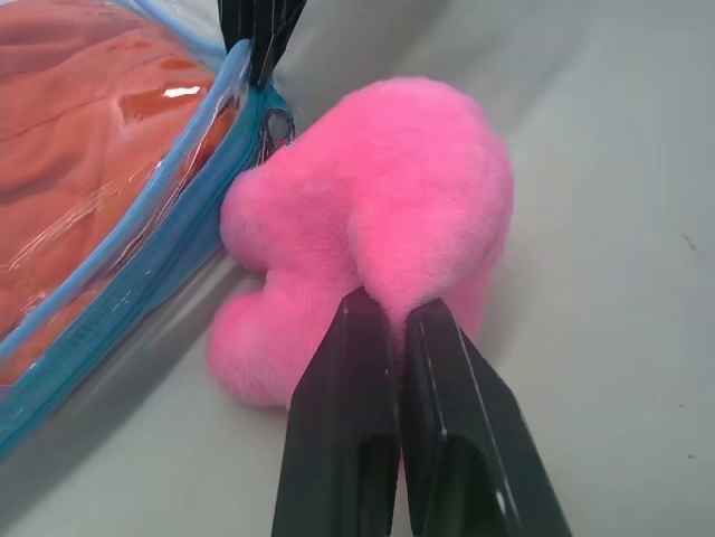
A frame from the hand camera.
Estimate the distance that separates the spot at pixel (388, 497) and the spot at pixel (273, 313). Use inches. Tell me briefly.
Answer:
Best guess: 2.6 inches.
Estimate the distance that separates the pom-pom near (380, 201) and the spot at pixel (181, 281). Use inches. Tell me briefly.
Answer:
Best guess: 4.0 inches.
Estimate the distance that separates the spot at pixel (193, 313) and the spot at pixel (353, 222). Use inches. Tell me briefly.
Answer:
Best guess: 4.1 inches.
Estimate the distance that separates the spot at pixel (352, 123) and the spot at pixel (383, 233). Use inches. Tell me briefly.
Answer:
Best guess: 1.2 inches.
How far is the pom-pom near (380, 201) from where the picture was taken in inches? Answer in a sentence.
Answer:
The depth is 3.6 inches.
